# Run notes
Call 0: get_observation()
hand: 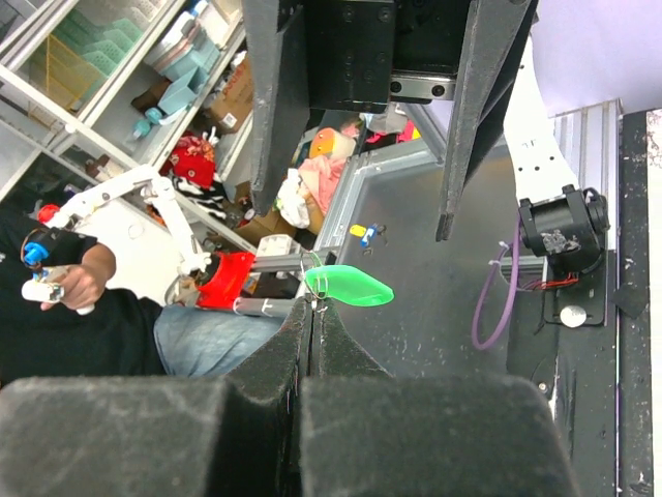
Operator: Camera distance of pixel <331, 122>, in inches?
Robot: 99.6
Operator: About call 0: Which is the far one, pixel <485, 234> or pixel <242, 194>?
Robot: pixel <242, 194>
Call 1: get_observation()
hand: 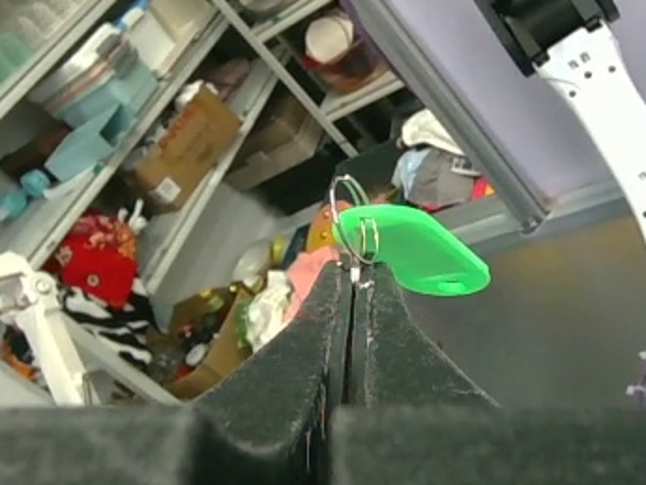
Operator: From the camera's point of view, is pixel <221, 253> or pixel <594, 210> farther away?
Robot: pixel <221, 253>
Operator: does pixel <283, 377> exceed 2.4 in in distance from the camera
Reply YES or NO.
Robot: YES
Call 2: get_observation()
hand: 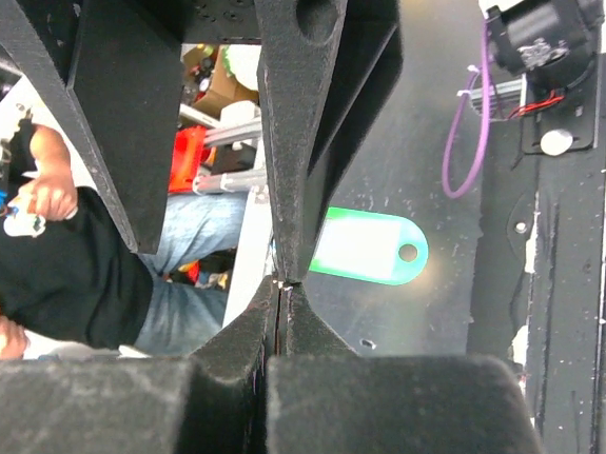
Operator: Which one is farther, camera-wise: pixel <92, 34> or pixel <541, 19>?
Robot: pixel <541, 19>
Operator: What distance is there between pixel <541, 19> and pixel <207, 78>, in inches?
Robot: 73.6
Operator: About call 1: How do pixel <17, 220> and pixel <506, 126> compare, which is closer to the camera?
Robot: pixel <506, 126>
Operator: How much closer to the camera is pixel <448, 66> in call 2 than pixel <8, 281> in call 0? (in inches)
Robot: 10.5
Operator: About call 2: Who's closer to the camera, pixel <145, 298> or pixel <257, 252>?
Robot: pixel <257, 252>
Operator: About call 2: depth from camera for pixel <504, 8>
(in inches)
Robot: 14.6
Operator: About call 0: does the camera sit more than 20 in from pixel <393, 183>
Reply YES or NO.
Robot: YES
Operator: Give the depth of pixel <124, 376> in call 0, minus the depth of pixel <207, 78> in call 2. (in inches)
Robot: -41.8
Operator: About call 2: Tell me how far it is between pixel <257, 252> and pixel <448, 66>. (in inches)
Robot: 17.2
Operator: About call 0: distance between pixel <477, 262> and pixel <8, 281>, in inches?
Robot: 36.9
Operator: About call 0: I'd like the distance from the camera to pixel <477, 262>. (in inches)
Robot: 25.8
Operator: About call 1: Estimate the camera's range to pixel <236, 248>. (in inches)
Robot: 116.7
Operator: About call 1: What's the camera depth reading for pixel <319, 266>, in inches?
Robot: 85.7
